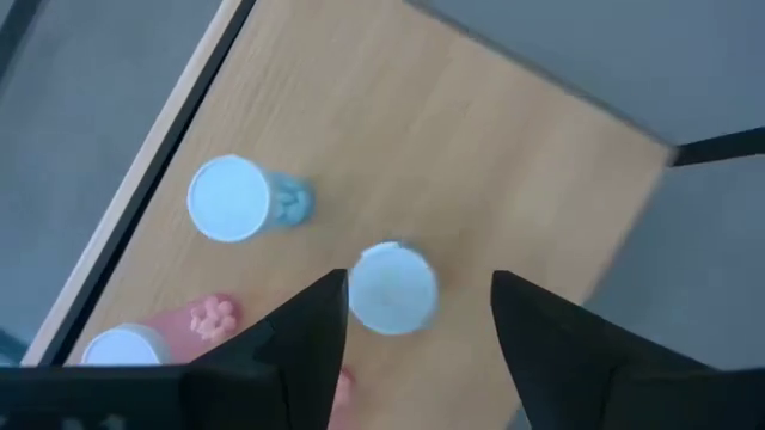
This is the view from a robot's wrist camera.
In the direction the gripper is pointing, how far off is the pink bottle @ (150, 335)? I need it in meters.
about 0.007 m
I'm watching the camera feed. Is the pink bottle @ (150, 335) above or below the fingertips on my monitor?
below
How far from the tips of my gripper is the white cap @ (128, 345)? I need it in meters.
about 0.094 m
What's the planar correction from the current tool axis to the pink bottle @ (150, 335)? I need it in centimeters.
left by 8.6 cm; down by 2.2 cm
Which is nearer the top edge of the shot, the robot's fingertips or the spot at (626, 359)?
the robot's fingertips
